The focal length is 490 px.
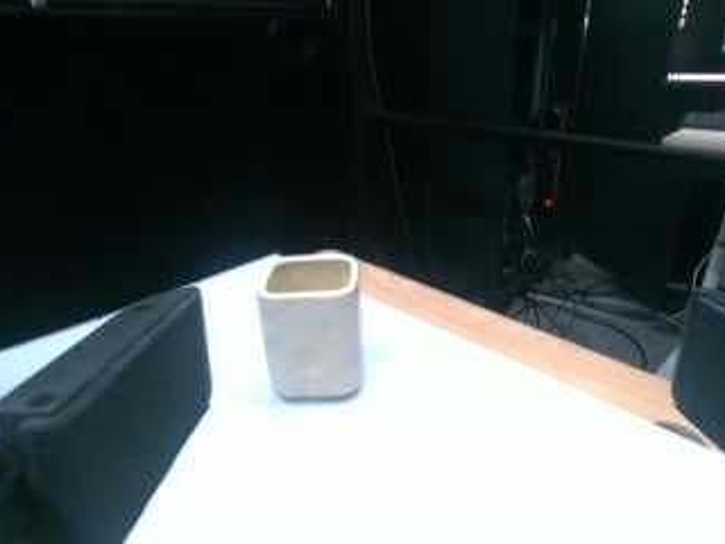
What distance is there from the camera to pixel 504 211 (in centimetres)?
165.3

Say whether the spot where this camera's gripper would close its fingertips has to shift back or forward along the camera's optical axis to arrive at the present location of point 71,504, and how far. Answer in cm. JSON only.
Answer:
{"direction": "back", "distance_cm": 5.3}

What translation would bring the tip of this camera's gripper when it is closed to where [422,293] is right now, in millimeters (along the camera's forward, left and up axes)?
(542, -67, -20)

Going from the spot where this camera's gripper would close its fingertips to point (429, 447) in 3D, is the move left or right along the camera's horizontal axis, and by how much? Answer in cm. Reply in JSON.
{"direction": "right", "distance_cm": 3.9}

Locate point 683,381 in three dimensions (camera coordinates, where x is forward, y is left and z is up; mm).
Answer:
(88, -59, -20)

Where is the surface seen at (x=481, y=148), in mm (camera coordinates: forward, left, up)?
(1570, -385, 398)

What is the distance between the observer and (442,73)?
145.5 centimetres

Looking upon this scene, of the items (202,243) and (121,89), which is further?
(202,243)

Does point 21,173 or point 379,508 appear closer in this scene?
point 379,508

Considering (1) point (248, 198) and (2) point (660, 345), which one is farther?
(2) point (660, 345)

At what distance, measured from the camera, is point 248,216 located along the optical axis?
1.47 m

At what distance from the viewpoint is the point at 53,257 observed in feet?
3.62

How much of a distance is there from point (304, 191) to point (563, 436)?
1333mm

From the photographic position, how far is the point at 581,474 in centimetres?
35.0

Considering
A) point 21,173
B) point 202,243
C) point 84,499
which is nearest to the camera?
point 84,499

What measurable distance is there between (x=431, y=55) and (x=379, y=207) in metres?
0.51

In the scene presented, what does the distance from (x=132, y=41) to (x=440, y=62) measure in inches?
32.26

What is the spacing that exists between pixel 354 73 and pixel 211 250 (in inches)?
26.28

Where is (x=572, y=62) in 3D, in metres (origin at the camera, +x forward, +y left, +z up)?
(1.911, -0.834, 0.834)

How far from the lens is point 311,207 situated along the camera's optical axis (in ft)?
5.41

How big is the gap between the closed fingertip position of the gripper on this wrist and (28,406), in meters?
0.07

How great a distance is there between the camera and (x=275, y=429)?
40.8cm

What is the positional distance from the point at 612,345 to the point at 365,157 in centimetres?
105.9

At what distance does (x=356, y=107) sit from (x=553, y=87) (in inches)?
39.02

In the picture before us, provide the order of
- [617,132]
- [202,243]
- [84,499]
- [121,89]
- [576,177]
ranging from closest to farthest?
[84,499], [121,89], [202,243], [617,132], [576,177]

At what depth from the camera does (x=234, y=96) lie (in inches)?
53.44

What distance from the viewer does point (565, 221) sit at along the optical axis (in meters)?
2.17
